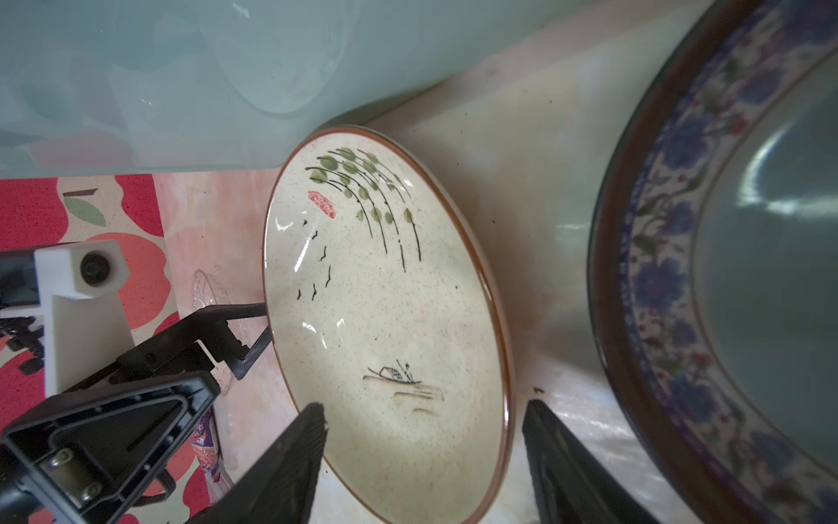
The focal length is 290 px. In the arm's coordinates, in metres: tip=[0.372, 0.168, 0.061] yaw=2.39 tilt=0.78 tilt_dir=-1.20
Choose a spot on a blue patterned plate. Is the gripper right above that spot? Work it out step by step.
Blue patterned plate: at (725, 272)
Spot straight below the gripper: (477, 369)
Offset right in the image ~ 0.067 m
Offset up in the image ~ 0.047 m
Image right, in the arm's axes = (cos(yaw), sin(yaw)) = (cos(2.39), sin(2.39)) = (-0.731, 0.683)
Image up, in the arm's axes = (-sin(yaw), cos(yaw)) = (-0.683, -0.731)
Move = offset right * image right + offset up * image up = 0.067 * (-0.731, 0.683) + 0.047 * (-0.683, -0.731) = (-0.081, 0.011) m
Target = tip + move = (0.372, 0.168) + (-0.081, 0.011) = (0.291, 0.179) m
Distance to move = sqrt((-0.081)**2 + 0.011**2) = 0.082 m
Lined up (within 0.02 m)? 0.082 >= 0.02, so no
